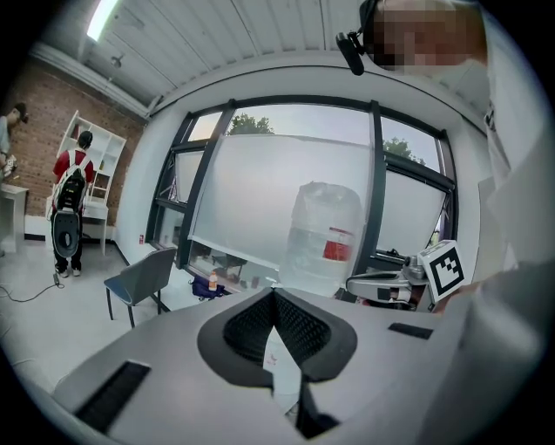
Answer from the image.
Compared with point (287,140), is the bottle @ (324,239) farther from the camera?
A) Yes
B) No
B)
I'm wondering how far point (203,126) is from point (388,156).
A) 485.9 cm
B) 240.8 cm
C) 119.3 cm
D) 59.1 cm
B)
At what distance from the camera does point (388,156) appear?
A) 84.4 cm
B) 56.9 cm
A)
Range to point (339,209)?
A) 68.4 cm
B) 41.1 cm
B)
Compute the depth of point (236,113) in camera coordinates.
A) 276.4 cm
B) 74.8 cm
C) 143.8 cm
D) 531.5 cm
C)
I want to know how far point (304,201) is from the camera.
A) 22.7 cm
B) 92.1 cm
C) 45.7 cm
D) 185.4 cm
C)
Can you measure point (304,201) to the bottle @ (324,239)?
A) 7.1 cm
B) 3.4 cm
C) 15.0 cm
C)
